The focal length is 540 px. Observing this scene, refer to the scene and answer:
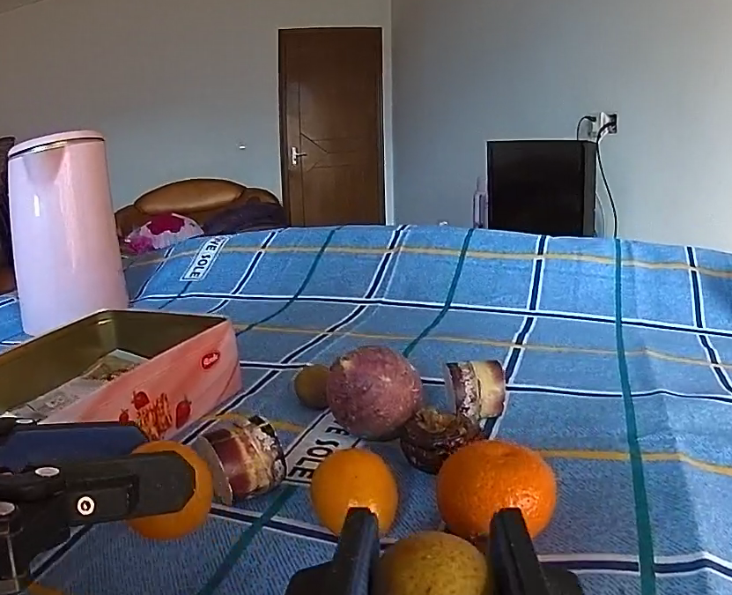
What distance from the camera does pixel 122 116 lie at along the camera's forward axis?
13.019 feet

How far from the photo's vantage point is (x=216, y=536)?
0.665ft

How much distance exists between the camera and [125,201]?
412.7 cm

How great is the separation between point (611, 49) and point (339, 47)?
3185 millimetres

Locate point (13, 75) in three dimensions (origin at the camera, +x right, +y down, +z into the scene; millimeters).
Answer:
(-3022, -2006, 3628)

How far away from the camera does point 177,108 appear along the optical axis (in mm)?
4079

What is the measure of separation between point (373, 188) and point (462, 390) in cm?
449.5

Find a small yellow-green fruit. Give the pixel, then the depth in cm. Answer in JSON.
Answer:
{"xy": [436, 591], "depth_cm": 8.5}

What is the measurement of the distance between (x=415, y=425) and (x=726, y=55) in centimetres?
145.0

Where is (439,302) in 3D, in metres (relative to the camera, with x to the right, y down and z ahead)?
(0.067, 0.005, 0.499)

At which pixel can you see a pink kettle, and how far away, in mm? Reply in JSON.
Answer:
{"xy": [65, 231], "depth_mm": 521}

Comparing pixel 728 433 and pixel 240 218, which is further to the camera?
pixel 240 218

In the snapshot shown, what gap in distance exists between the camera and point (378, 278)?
1.782 ft

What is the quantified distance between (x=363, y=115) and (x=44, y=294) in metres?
4.289

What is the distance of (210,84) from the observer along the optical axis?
410.7cm

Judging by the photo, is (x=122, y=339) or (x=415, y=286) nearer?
(x=122, y=339)

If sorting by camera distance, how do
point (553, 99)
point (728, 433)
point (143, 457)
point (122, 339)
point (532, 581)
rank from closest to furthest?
point (532, 581) → point (143, 457) → point (728, 433) → point (122, 339) → point (553, 99)

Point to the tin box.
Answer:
(107,376)

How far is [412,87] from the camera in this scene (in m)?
3.912

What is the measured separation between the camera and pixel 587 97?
178.3 cm
